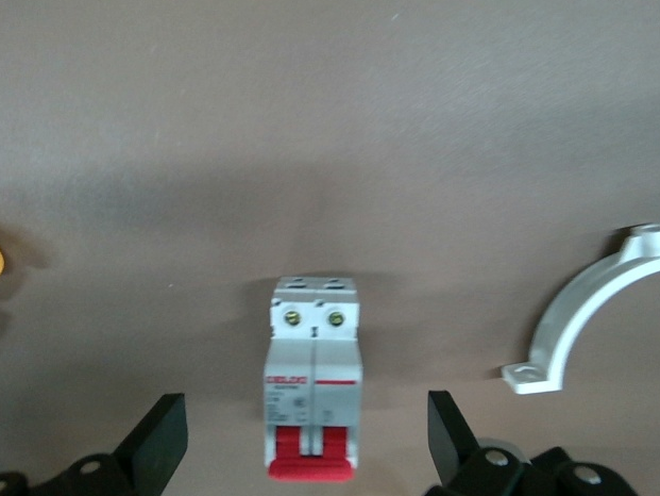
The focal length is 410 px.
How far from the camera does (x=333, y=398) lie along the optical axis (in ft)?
0.498

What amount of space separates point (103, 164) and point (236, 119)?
2.63 inches

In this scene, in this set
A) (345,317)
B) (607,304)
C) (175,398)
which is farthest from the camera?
(607,304)

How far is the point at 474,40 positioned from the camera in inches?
7.19

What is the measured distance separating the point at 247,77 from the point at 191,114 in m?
0.031

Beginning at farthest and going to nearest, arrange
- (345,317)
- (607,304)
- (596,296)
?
(607,304)
(596,296)
(345,317)

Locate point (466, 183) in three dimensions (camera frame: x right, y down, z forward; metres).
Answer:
(0.065, -0.031, 0.197)

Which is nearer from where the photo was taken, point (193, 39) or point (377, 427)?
point (193, 39)

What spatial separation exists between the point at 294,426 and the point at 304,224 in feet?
0.301

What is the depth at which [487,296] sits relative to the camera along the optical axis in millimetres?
210

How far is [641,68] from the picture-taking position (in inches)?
7.31

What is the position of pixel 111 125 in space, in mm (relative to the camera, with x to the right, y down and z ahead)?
(-101, -57, 190)

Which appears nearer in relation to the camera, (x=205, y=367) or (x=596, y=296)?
(x=596, y=296)

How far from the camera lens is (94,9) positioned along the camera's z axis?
0.179 m

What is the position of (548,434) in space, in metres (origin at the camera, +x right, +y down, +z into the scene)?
(0.124, 0.106, 0.230)

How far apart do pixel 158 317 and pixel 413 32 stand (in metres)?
0.184

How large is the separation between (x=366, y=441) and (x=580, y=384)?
0.122 m

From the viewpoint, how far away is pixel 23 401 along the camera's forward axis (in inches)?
8.75

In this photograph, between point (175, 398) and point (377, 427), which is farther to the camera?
point (377, 427)

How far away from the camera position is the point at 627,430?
0.229 meters

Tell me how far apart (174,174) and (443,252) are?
0.136m

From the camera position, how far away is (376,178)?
0.196m

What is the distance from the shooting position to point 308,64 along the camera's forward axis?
184 mm
